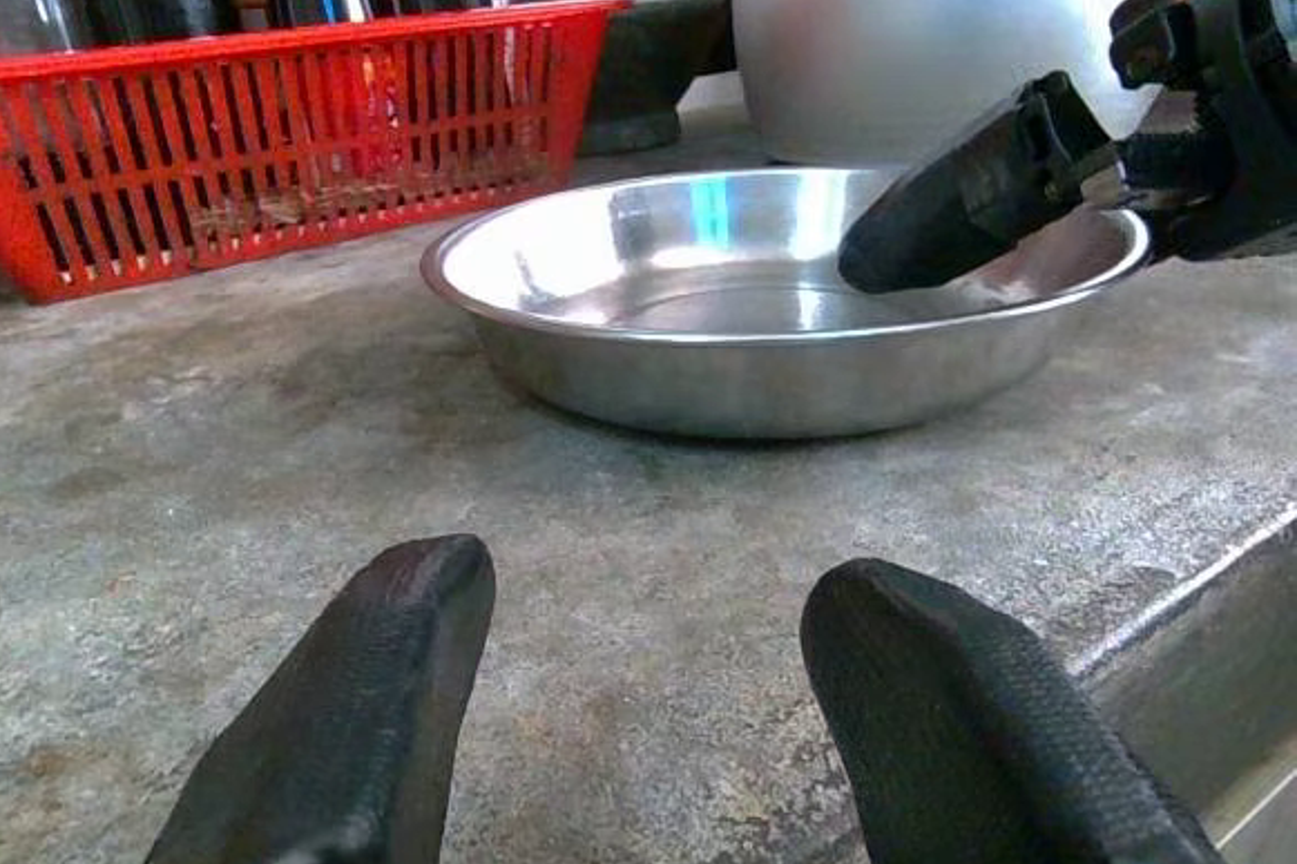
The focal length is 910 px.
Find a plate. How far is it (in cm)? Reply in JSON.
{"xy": [762, 291], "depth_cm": 27.6}
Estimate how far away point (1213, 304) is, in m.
0.244
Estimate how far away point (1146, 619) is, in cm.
13.6
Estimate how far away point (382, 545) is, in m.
0.171
